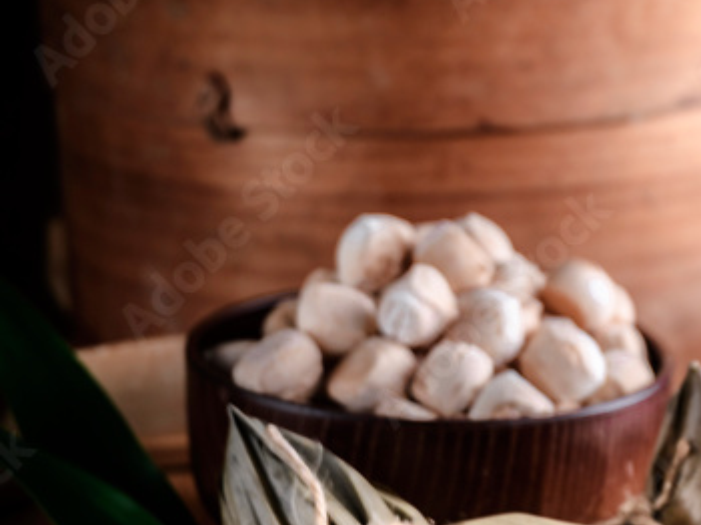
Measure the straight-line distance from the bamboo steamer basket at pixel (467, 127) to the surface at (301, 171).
~5.4 cm.
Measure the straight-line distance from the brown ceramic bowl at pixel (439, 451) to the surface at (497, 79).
~18.8 cm.
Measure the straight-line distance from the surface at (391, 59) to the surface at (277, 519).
~23.7 cm.
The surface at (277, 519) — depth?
~78.3 cm.
